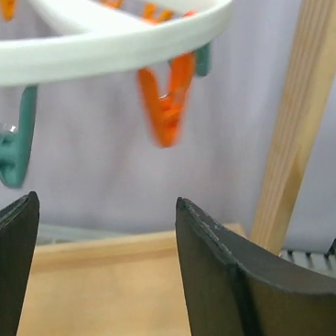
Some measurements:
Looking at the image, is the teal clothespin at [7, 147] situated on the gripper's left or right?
left
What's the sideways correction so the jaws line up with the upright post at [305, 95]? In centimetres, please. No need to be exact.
17 cm to the right
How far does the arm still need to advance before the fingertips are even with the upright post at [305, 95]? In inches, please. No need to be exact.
7 in
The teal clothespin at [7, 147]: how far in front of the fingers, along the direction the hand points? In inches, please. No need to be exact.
1 in
